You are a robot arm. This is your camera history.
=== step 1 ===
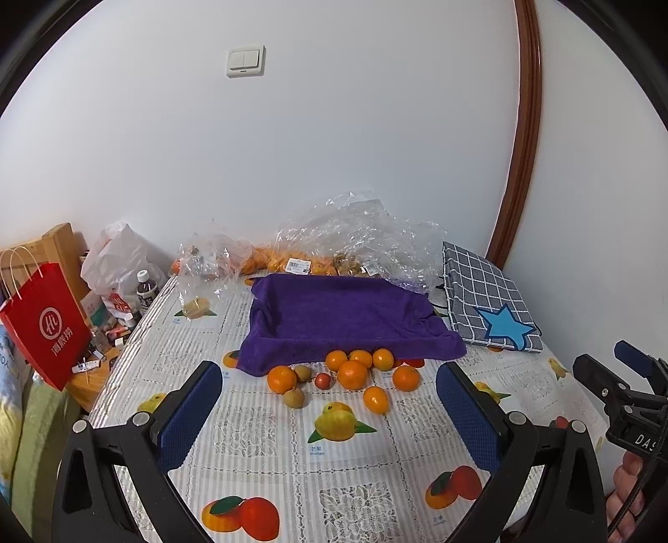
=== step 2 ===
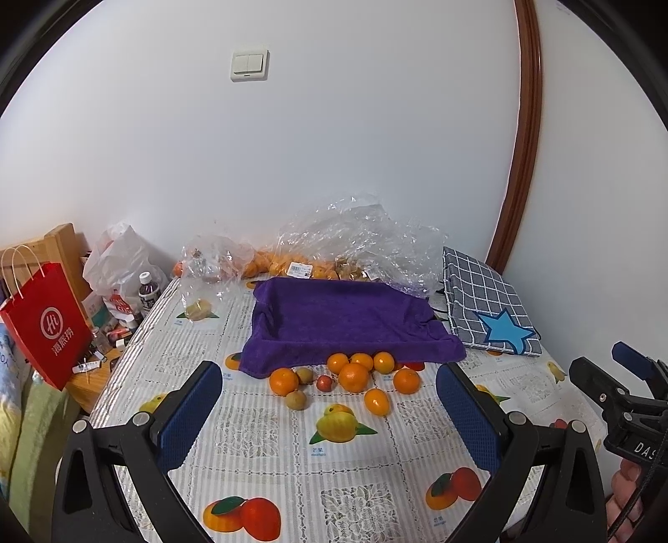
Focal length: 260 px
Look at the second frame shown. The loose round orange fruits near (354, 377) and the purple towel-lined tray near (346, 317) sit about 0.182 m from each other.
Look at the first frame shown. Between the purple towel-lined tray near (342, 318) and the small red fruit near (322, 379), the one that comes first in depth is the small red fruit.
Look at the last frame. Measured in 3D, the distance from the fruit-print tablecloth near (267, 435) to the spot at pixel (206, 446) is 0.080 m.
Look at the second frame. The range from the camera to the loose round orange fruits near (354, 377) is 0.338 m.
